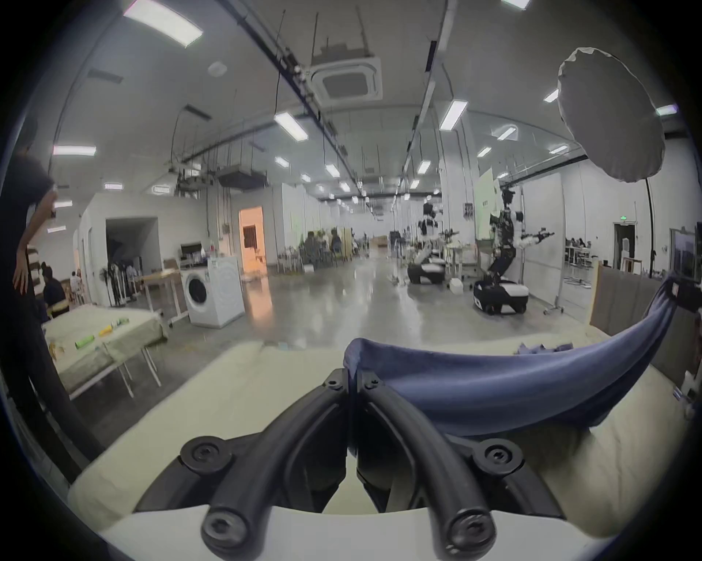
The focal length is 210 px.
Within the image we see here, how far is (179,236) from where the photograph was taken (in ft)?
17.292

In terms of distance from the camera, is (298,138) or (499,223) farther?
(298,138)

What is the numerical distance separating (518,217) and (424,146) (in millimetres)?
5969

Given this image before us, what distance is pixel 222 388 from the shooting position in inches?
22.18

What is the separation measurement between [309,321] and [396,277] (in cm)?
236.2

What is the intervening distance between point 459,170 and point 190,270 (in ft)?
22.048

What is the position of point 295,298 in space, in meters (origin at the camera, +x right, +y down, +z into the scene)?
(-0.952, 0.294, 3.481)

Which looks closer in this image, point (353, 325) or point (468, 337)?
point (468, 337)

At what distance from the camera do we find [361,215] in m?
7.884

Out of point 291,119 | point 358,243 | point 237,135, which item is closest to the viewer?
point 291,119

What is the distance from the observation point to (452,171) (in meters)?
5.093

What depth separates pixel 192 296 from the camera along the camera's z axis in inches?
84.50

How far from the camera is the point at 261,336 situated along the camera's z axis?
203.6 centimetres

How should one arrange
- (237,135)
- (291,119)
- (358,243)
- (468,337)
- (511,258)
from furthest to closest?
(358,243) → (237,135) → (291,119) → (511,258) → (468,337)

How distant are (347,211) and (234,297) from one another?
6347mm

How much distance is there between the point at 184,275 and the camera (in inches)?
81.23

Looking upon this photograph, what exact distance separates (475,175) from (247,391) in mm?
6811

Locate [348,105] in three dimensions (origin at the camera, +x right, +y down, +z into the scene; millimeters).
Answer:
(-63, -5500, 4949)

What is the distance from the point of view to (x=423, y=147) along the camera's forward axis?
6.131 meters

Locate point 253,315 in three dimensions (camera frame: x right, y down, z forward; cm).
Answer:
(-137.0, 47.5, 268.3)

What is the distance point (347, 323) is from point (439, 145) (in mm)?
6089

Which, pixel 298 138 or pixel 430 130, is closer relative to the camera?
pixel 298 138

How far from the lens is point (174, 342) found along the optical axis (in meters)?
1.722
